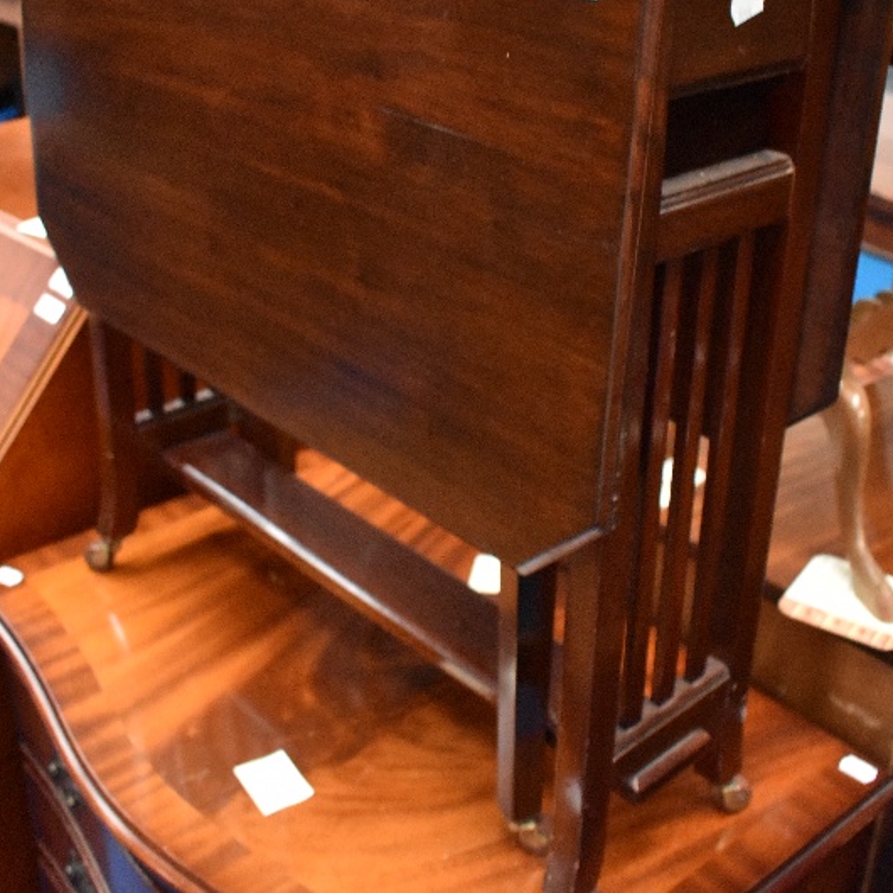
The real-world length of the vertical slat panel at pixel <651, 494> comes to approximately 33 centimeters.
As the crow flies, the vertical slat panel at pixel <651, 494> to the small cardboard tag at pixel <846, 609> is 42 centimeters.
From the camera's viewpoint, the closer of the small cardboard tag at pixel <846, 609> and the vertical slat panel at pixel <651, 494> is the vertical slat panel.
